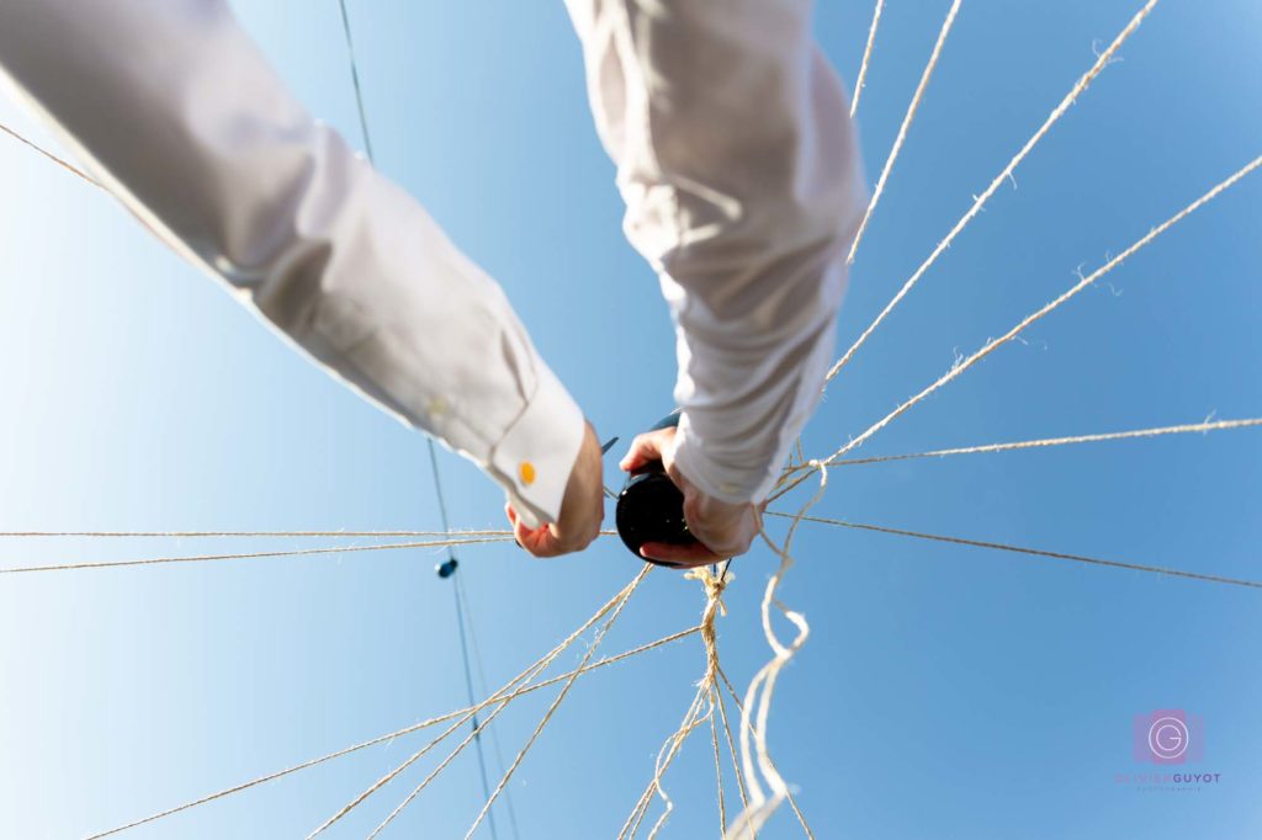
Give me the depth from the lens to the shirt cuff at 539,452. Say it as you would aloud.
twenty-one inches
